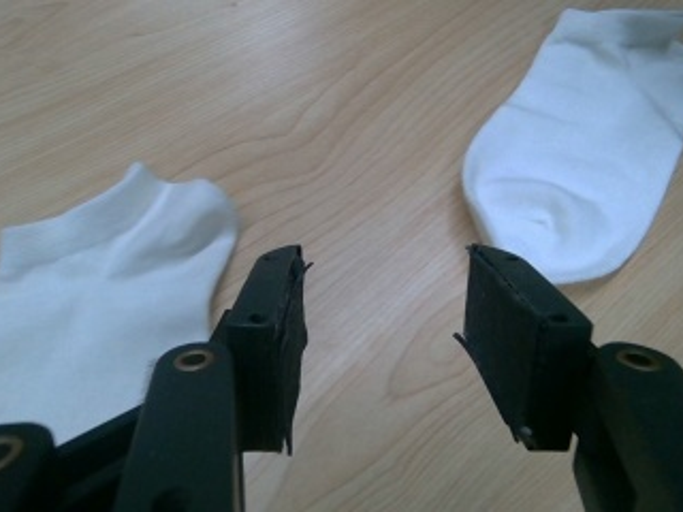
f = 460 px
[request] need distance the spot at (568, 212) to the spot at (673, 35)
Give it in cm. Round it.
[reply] Roughly 14 cm
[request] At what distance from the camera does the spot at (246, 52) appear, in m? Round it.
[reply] Roughly 0.24 m
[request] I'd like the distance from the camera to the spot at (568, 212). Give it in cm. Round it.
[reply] Roughly 19 cm
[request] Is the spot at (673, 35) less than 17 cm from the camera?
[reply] No
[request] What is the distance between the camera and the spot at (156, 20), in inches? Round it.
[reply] Roughly 10 in
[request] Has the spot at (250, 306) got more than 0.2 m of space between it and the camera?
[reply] No
